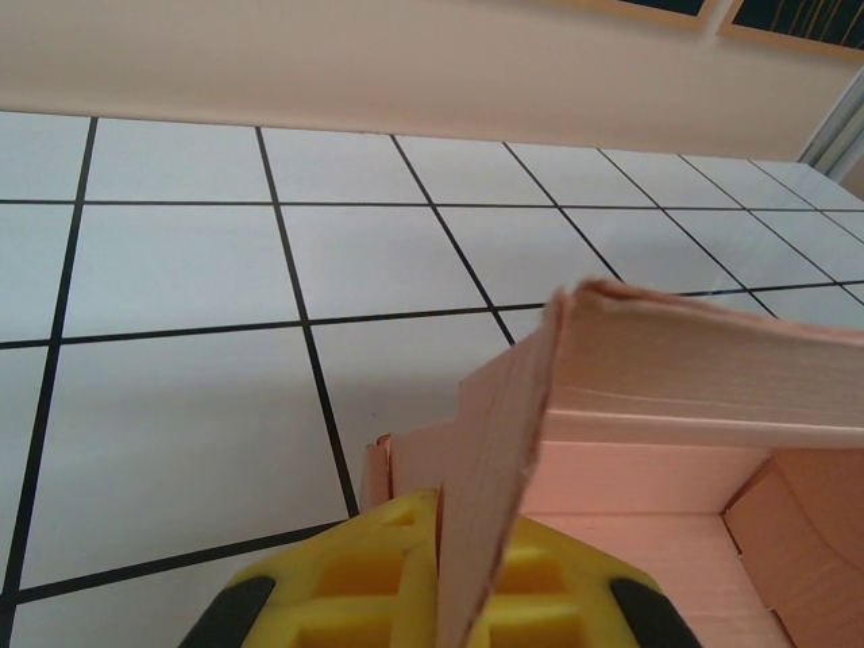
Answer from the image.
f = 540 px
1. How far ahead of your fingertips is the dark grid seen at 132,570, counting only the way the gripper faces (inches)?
Estimated 1.6 inches.
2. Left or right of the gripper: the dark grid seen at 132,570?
Left, as far as I can tell.
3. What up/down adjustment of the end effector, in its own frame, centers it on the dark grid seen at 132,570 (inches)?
Shift 2.5 inches down.
